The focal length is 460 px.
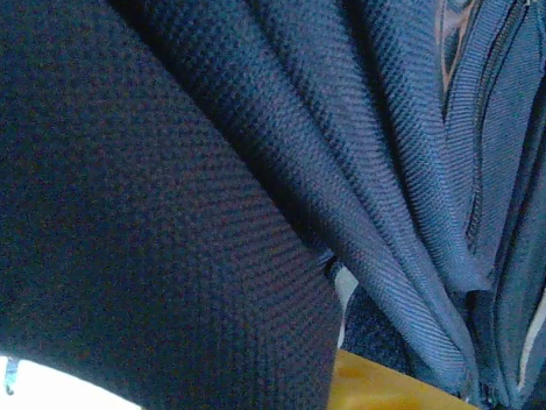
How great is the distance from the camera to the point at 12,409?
14.1 cm

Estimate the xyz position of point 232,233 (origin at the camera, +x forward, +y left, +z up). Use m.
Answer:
(0.062, 0.005, -0.004)

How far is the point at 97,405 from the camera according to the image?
0.16m

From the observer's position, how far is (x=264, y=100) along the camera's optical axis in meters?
0.07

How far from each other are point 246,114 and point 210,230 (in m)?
0.02

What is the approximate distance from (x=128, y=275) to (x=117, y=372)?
1.2cm

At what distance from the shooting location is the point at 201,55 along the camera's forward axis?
0.218 ft

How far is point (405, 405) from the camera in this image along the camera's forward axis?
0.07 m

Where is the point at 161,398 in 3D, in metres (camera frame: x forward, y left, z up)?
(0.055, 0.013, -0.023)

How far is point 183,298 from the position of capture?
57 mm

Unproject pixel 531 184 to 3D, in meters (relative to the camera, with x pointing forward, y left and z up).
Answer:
(0.194, -0.112, 0.009)

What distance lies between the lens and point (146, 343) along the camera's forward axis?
56mm

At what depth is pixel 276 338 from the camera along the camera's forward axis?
6.2cm

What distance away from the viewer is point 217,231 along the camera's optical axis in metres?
0.06
